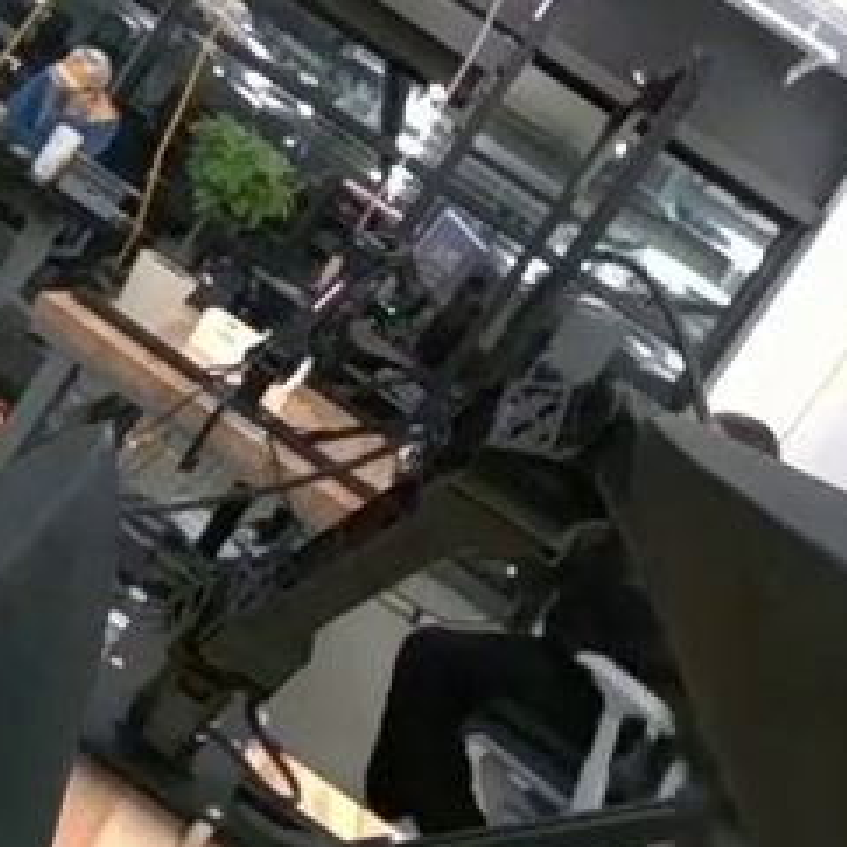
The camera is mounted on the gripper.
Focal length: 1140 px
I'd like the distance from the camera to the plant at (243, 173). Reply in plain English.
2.33 m.

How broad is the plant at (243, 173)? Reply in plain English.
0.22 m or so.

